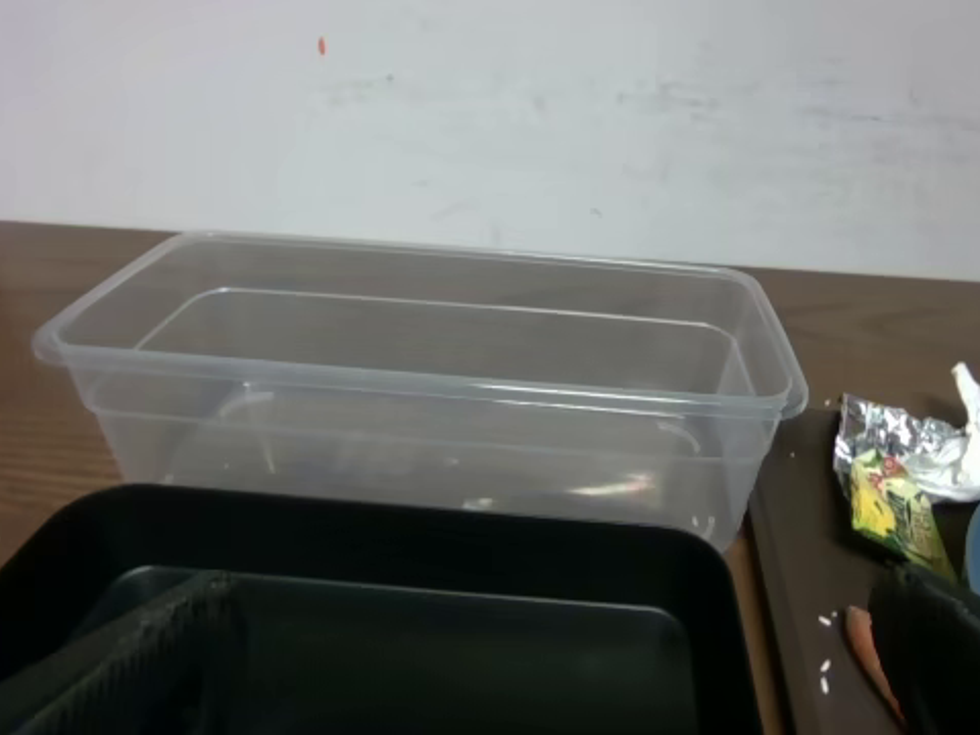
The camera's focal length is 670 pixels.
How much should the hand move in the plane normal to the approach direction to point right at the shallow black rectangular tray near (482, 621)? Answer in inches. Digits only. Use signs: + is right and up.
-1.3, -5.7
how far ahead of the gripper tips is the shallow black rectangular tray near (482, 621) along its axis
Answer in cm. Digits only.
13.2
